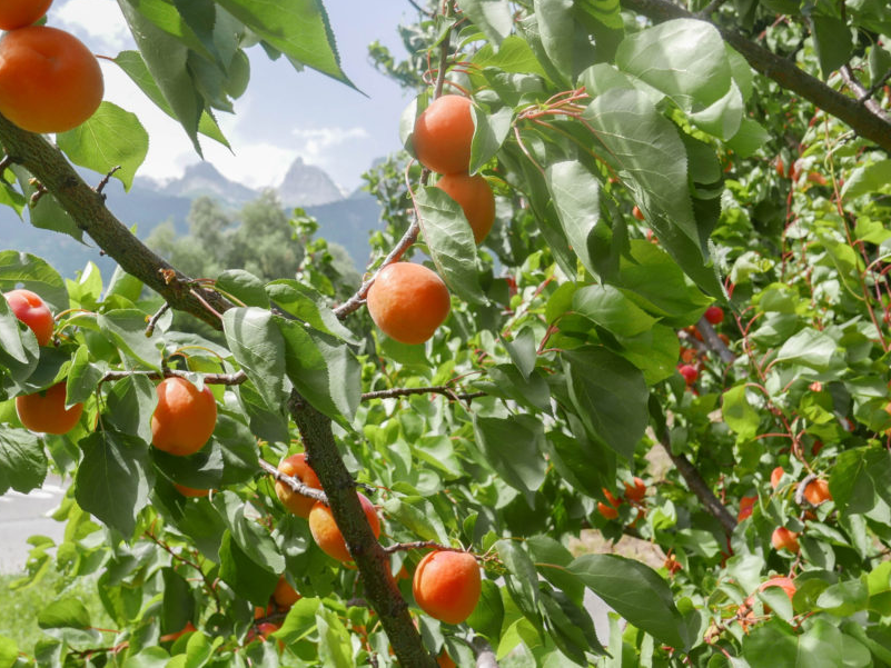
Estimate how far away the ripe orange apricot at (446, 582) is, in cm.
64.8
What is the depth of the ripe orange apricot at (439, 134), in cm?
53.5
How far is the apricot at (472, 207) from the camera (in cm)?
55.7
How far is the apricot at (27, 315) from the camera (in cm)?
63.9
